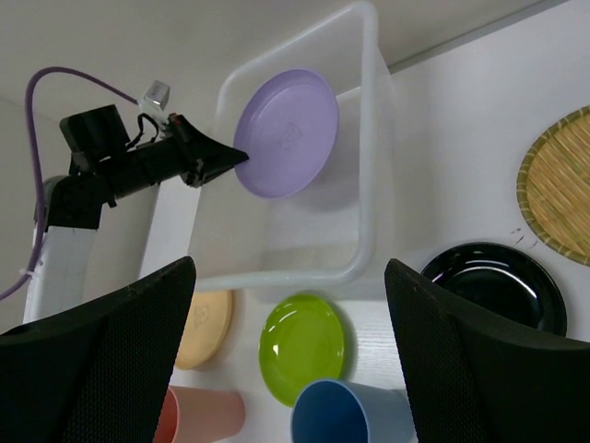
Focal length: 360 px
1. Find x, y, z, in millimeters, such that the woven disc is at the fingertip point plus (x, y, z) along the camera axes x right, y down, z forward.
(270, -65, 227)
